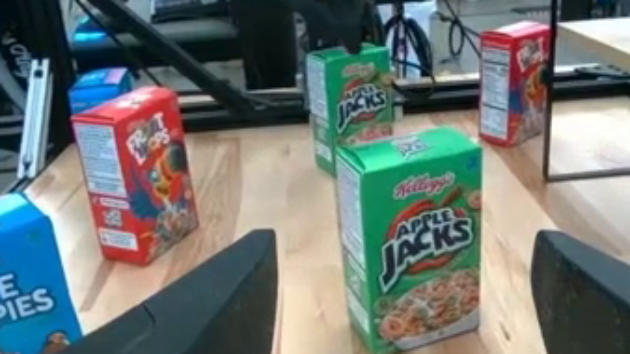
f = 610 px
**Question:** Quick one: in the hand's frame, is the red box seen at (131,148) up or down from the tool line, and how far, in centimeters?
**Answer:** 9.3 cm down

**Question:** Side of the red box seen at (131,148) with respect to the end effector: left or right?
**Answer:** Left

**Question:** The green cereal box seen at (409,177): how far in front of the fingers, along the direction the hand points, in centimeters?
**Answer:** Approximately 19.7 cm

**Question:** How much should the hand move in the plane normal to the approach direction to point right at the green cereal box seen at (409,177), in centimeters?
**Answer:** 1.8 cm to the right; 6.6 cm down

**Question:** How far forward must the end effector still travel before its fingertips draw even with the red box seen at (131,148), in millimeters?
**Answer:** Approximately 318 mm

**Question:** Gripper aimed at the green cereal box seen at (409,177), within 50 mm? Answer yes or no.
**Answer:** No

